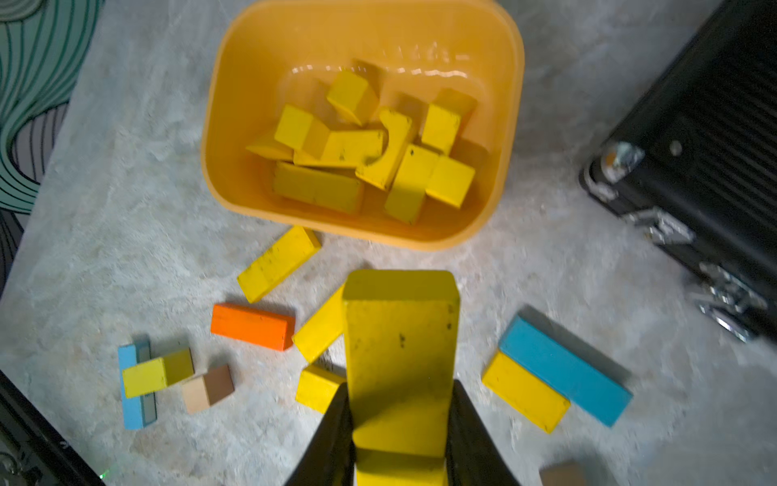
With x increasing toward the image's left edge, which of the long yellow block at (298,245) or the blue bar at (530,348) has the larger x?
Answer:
the long yellow block
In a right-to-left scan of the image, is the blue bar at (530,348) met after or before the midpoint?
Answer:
before
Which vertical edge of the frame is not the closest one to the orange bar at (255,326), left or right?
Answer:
right
